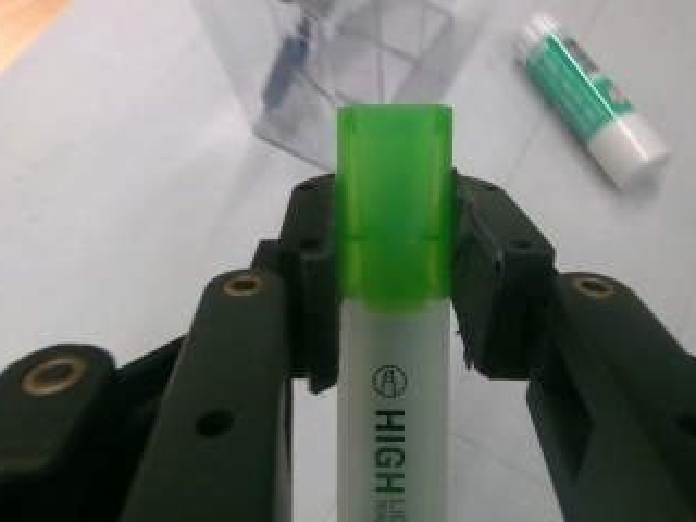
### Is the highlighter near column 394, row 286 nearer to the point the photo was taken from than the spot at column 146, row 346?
Yes.

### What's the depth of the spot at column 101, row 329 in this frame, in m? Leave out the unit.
0.222

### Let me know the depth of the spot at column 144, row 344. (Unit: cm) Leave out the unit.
21.7

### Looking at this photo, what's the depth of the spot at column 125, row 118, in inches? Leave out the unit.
10.6

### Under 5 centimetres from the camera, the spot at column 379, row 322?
No.

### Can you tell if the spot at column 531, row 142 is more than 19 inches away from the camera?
No.

